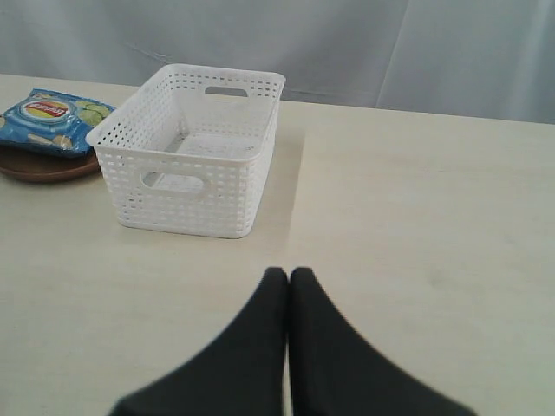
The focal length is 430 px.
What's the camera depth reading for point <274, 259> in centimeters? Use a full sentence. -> The distance between the camera and point <274, 259> comes out to 38.4 centimeters.
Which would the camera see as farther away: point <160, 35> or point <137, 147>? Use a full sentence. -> For point <160, 35> versus point <137, 147>, the deeper object is point <160, 35>.
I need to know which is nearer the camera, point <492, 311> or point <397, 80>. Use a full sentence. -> Weighing point <492, 311> against point <397, 80> for camera distance, the nearer is point <492, 311>.
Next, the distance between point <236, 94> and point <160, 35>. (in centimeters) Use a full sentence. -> The estimated distance from point <160, 35> to point <236, 94> is 50.4 centimeters.
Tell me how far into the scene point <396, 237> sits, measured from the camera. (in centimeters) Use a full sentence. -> Measured from the camera, point <396, 237> is 41.8 centimeters away.
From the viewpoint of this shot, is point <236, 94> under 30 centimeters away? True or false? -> false
